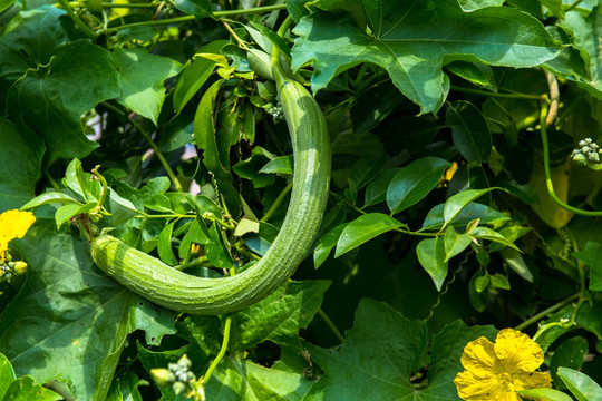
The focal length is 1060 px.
From where the picture was taken, the curved green gourd at (281, 246) is about 39 in away.
The distance of the gourd stem at (277, 52) from the curved green gourd at (281, 246) is about 8 in.
In camera coordinates, the yellow flower petal at (517, 351) has a depth of 40 in.
The distance between the lens and the green leaf at (212, 143) is 44 in.
Out of the spot at pixel (375, 146) and the sunlit leaf at (363, 231), the one further from the camera is the spot at pixel (375, 146).
distance from the sunlit leaf at (363, 231) to the spot at pixel (69, 279) is roughly 12 in
From the lens, the gourd stem at (277, 52) is about 43 in away.
